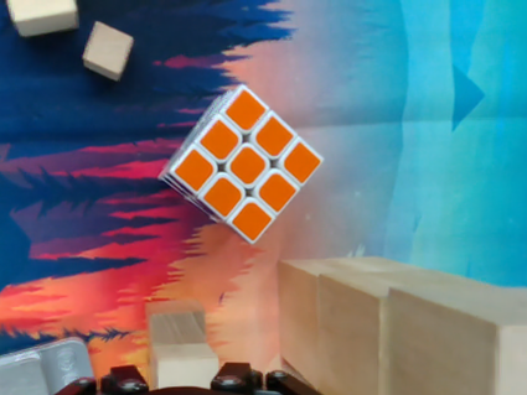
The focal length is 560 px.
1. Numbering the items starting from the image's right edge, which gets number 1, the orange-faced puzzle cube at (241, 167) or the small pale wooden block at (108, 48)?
the orange-faced puzzle cube
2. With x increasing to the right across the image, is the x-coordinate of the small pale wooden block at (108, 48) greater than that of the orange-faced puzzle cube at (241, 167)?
no
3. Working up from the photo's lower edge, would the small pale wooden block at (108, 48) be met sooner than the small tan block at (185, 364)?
no
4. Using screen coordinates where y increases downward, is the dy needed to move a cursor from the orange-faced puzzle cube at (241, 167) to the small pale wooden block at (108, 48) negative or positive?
negative
